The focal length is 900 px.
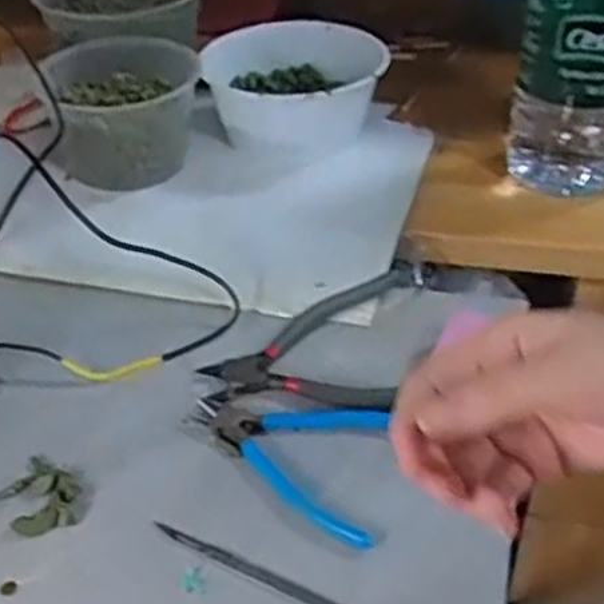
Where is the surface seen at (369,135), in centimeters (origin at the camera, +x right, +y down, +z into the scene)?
(6.3, -15.7, 87.4)

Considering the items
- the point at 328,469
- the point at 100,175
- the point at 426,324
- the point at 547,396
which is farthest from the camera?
the point at 100,175

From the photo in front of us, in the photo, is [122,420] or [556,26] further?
[556,26]

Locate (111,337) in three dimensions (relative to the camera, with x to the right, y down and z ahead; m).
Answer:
(-0.147, 0.027, 0.686)

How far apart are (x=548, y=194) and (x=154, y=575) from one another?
0.489 m

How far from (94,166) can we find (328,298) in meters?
0.273

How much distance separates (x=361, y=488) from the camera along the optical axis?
1.731 ft

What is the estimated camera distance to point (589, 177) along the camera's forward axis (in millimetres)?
832

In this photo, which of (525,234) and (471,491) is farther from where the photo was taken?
(525,234)

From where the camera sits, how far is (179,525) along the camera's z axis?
51.7cm

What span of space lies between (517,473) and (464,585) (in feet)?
0.327

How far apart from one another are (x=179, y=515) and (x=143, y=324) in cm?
20.5

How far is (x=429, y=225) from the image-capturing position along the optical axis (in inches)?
30.87

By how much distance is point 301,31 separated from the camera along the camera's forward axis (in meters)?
0.948

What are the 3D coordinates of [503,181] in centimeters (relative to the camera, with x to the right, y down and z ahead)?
(17.7, -10.6, 82.2)

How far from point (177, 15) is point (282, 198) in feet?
0.761

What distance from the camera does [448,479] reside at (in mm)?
360

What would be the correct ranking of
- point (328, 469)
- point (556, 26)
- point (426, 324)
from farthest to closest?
point (556, 26), point (426, 324), point (328, 469)

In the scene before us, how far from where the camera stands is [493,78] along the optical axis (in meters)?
0.983

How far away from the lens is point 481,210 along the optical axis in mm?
780

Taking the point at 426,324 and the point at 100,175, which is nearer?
the point at 426,324

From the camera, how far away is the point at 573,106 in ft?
2.471

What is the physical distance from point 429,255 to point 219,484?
0.313 meters
